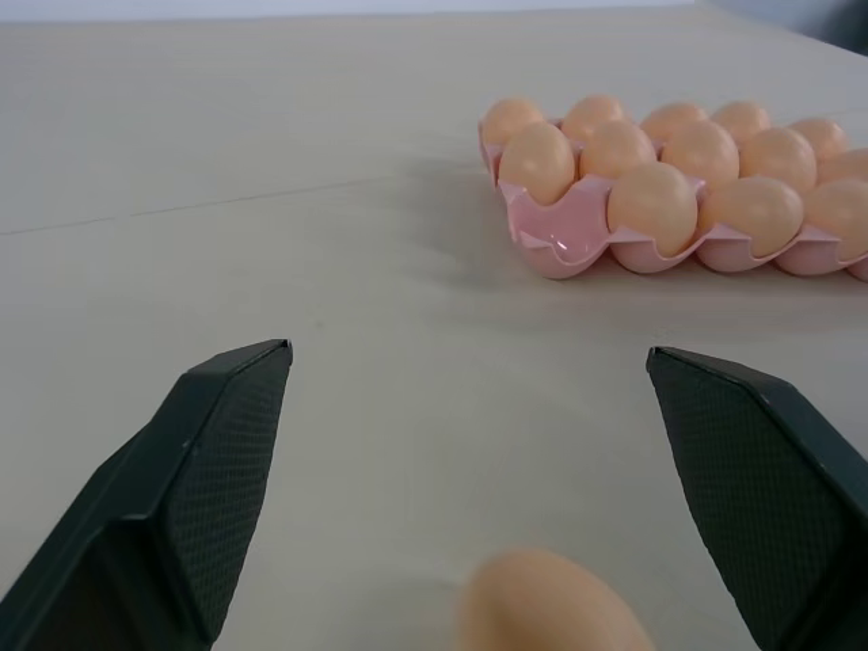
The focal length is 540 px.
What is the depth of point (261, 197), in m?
0.305
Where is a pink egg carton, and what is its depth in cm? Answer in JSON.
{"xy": [562, 238], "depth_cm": 25.4}
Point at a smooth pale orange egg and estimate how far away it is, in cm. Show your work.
Position in the image: (537, 162)
Endpoints: (508, 142), (573, 181)
Apparent span = sqrt((573 - 508)**2 + (181 - 142)**2) = 76 px
Real span ~ 3.9 cm
Distance = focal length * real span / apparent span = 540 * 3.9 / 76 = 27.7 cm
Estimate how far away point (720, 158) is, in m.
0.265
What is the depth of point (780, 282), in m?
0.275
